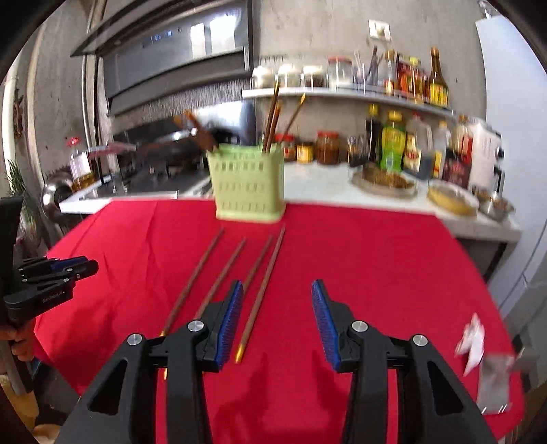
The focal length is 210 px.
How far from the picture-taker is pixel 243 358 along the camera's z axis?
183mm

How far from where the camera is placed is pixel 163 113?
0.815 meters

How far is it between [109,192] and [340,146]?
38.72 inches

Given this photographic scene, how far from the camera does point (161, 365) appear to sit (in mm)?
60

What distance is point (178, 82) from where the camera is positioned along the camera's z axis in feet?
2.272

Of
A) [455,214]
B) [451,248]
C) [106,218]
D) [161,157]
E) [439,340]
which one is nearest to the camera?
[439,340]

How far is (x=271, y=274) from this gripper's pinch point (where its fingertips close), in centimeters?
15.9

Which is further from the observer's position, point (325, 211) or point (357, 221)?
point (325, 211)

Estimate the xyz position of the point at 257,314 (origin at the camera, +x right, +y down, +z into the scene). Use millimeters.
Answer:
(-21, 94, 231)

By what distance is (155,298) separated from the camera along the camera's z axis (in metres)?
0.246

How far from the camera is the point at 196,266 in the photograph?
0.304 m

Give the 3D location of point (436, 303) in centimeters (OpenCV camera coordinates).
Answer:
(21.7, 9.5, 21.3)

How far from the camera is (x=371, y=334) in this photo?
0.068 m

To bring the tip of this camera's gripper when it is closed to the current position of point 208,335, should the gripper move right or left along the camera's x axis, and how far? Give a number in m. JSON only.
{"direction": "left", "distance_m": 0.028}

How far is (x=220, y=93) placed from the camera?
28.99 inches

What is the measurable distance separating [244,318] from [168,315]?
0.324 feet

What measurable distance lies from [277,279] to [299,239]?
0.098m

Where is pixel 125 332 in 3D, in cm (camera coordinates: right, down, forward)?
(-19.0, 12.5, 19.3)

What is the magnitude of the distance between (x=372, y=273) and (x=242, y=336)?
196 millimetres

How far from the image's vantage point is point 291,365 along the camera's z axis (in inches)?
6.93

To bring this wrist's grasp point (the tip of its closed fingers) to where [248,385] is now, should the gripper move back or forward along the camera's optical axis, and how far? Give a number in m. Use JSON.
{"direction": "forward", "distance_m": 0.029}

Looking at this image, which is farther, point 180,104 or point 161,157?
point 180,104

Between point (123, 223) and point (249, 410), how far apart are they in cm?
50.3

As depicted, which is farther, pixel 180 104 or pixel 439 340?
pixel 180 104

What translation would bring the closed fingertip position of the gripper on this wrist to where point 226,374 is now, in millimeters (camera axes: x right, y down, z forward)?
(-49, 100, 38)

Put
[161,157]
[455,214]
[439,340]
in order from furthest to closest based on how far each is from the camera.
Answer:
1. [161,157]
2. [455,214]
3. [439,340]

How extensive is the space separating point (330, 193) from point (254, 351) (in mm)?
441
